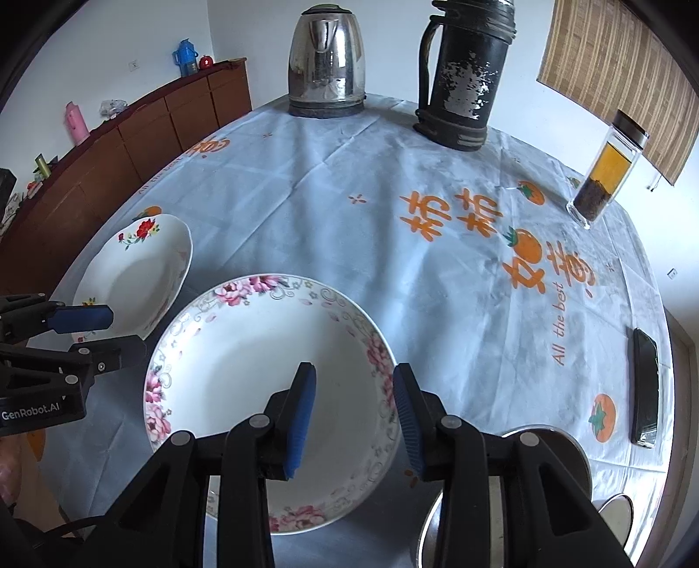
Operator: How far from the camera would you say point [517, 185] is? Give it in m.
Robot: 0.340 metres
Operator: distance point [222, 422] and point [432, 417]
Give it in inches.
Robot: 6.0 inches
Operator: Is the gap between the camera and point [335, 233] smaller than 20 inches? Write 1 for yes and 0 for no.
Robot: 1
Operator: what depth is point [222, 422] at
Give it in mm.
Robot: 163 millimetres
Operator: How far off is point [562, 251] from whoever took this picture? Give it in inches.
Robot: 10.7 inches
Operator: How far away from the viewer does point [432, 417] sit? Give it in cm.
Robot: 8.1 centimetres
